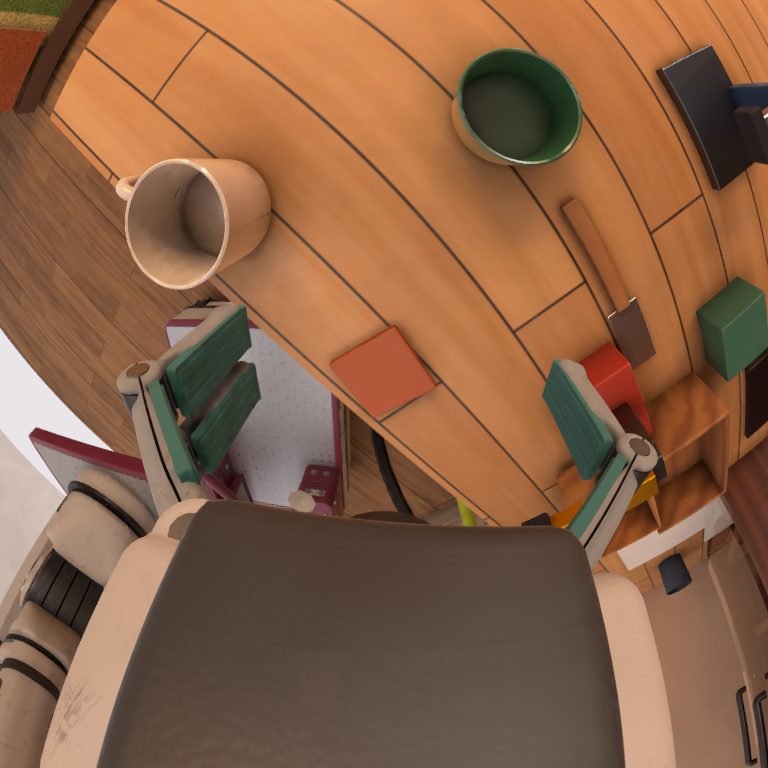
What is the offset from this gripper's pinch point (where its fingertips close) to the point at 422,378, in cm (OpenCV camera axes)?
(2.8, 0.3, 17.4)

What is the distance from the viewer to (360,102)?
18.8 cm

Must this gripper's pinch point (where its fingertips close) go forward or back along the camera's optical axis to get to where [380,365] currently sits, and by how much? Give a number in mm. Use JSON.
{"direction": "forward", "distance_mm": 170}

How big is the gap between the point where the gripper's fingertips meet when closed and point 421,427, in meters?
0.225

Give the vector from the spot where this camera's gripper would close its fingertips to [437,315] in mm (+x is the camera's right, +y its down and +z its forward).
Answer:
(38, -49, 148)

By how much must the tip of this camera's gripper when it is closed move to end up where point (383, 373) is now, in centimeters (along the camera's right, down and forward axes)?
(-0.7, -0.2, 17.4)

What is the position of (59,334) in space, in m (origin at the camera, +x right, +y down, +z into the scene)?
(-1.650, -0.252, 1.181)

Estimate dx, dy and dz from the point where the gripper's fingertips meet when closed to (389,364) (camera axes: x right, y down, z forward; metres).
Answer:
(-0.002, -0.009, 0.169)

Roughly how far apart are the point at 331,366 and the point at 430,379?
0.090m

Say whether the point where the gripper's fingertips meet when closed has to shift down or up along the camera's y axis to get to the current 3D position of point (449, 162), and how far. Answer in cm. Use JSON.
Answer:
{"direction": "up", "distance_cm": 15.3}

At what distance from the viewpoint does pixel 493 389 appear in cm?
31.6

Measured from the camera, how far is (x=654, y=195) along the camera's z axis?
19.4cm

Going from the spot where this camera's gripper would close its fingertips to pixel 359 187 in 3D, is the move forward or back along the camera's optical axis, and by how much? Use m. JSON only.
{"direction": "forward", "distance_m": 0.094}

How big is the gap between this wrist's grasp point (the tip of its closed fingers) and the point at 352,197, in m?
0.168

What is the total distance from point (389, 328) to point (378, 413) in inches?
3.54

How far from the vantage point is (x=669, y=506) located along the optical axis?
34.6 cm

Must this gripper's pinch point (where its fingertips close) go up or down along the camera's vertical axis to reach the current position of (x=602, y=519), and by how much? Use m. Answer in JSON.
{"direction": "down", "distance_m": 0.038}

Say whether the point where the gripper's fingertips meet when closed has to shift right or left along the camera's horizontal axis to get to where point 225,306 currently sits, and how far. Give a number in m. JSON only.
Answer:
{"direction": "left", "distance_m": 0.066}

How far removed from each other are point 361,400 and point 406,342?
0.074 meters

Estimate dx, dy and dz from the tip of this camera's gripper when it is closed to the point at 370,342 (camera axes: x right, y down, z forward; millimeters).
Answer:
(-18, -28, 158)
